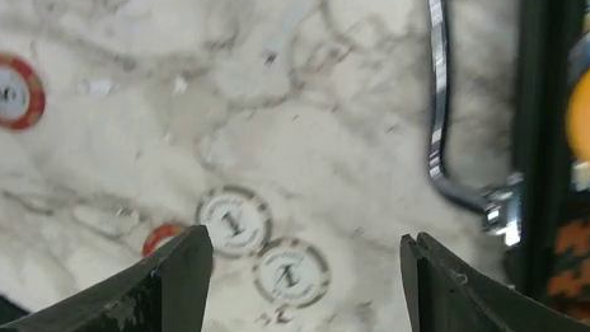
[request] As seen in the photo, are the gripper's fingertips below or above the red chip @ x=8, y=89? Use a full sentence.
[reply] The gripper's fingertips appear below the red chip @ x=8, y=89 in the photo.
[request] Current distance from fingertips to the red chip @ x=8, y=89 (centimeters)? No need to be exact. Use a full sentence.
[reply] From the fingertips, the distance to the red chip @ x=8, y=89 comes to 20 centimeters.
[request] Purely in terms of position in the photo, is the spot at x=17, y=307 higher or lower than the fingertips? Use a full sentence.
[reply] In the photo, the spot at x=17, y=307 appears lower than the fingertips.
